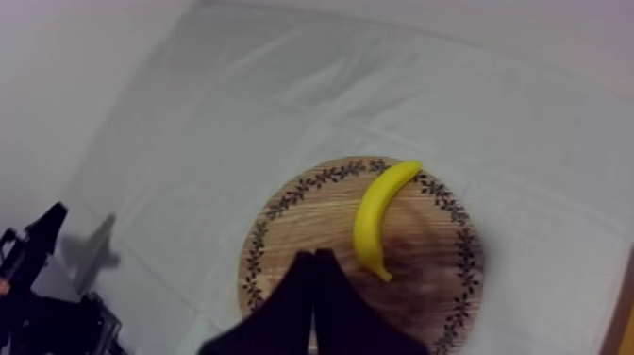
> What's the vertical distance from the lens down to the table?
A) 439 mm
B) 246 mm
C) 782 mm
A
